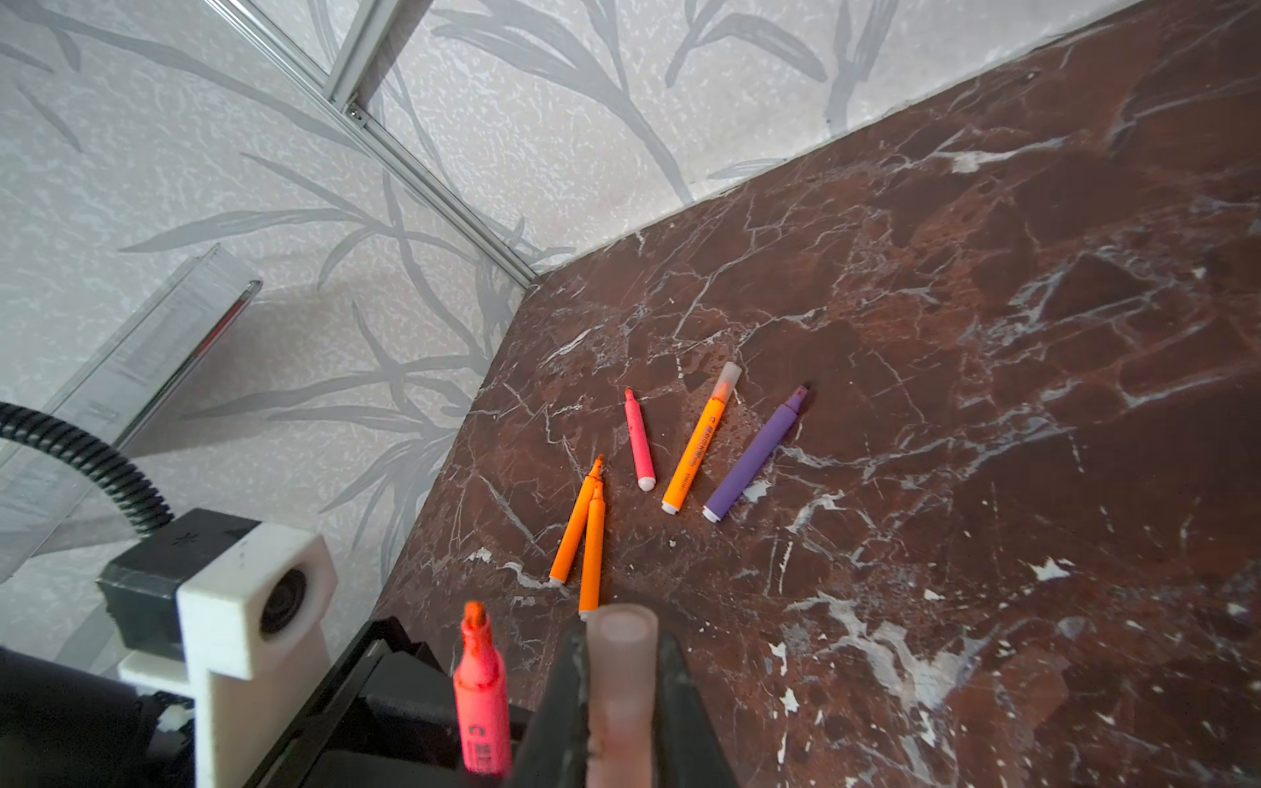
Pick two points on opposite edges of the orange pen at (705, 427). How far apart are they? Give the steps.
True size ≈ 13.4 cm
Endpoints: (668, 513), (734, 364)
Apparent size = sqrt((734 - 668)^2 + (513 - 364)^2) = 163 px
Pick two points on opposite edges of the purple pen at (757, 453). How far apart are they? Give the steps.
True size ≈ 11.9 cm
Endpoints: (708, 519), (807, 387)
Apparent size = sqrt((807 - 708)^2 + (519 - 387)^2) = 165 px
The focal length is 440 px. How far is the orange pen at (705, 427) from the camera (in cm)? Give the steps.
Distance = focal length * true size / apparent size = 440 * 13.4 / 163 = 36.2 cm
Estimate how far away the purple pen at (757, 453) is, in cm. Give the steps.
Distance = focal length * true size / apparent size = 440 * 11.9 / 165 = 31.7 cm
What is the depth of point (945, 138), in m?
0.37
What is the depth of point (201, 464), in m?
0.57
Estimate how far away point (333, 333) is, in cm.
67.7
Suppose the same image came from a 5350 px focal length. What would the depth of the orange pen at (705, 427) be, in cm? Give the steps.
Distance = focal length * true size / apparent size = 5350 * 13.4 / 163 = 439.8 cm
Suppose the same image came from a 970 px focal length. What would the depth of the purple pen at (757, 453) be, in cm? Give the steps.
Distance = focal length * true size / apparent size = 970 * 11.9 / 165 = 70.0 cm
